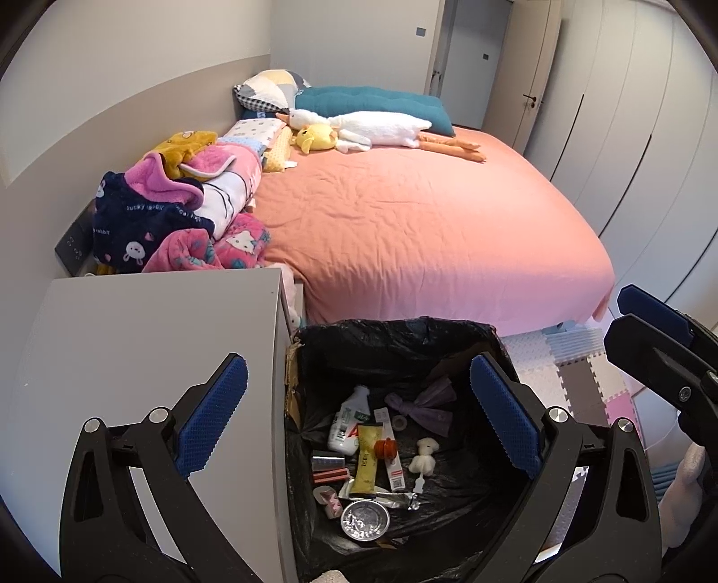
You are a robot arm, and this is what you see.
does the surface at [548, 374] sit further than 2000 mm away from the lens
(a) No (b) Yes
(a) No
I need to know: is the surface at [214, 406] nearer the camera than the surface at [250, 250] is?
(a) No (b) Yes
(b) Yes
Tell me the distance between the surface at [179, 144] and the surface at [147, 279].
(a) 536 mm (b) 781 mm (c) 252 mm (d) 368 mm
(a) 536 mm
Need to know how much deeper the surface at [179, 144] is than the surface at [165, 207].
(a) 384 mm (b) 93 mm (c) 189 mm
(c) 189 mm
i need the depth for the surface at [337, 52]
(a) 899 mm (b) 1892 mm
(b) 1892 mm
